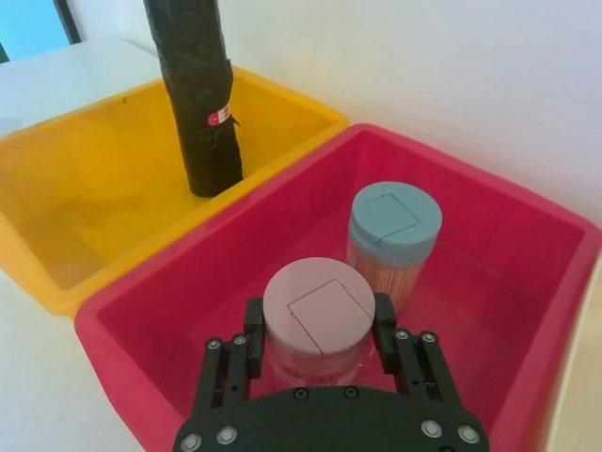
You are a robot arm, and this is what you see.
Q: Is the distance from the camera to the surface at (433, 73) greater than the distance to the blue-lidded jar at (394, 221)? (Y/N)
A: Y
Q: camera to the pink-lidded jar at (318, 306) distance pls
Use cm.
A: 16.0 cm
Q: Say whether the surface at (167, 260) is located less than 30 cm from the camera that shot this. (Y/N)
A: Y
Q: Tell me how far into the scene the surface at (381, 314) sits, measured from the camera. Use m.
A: 0.157 m
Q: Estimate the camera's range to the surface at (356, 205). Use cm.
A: 20.5 cm
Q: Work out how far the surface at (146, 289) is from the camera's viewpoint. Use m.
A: 0.190 m
